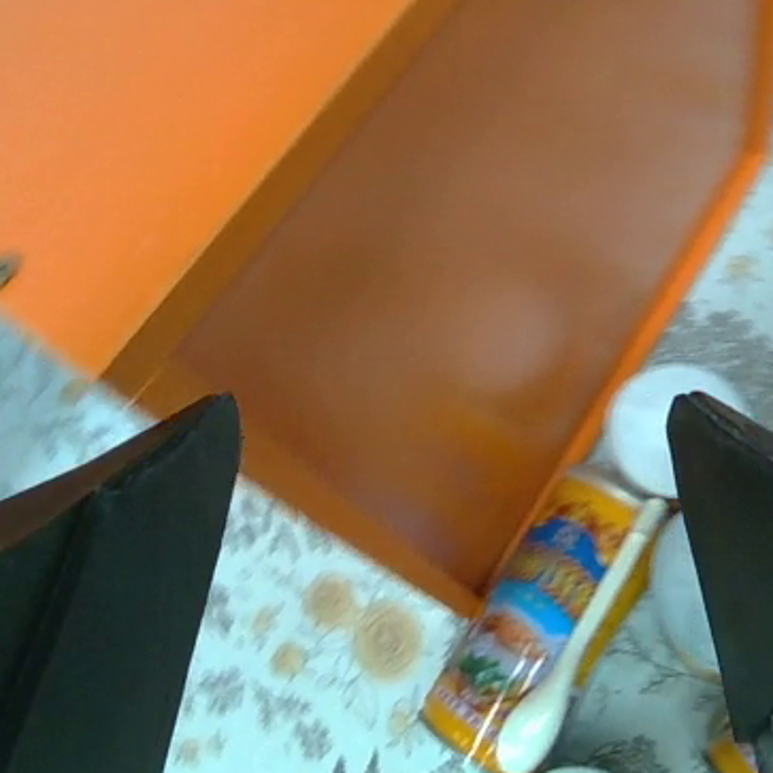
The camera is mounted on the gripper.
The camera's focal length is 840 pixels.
To center on the can located at column 516, row 639, the arm must translate right.
The can located at column 516, row 639 is at a depth of 37.6 cm.
